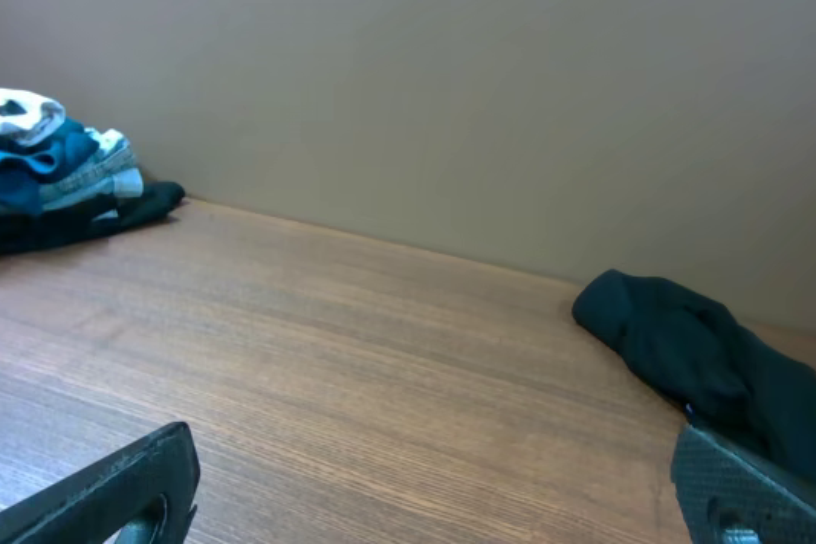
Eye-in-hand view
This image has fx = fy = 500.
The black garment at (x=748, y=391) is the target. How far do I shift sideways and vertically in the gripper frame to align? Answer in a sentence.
It's 0.222 meters to the right and 0.164 meters down in the gripper's frame.
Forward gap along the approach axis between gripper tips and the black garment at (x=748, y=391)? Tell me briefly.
About 0.223 meters.
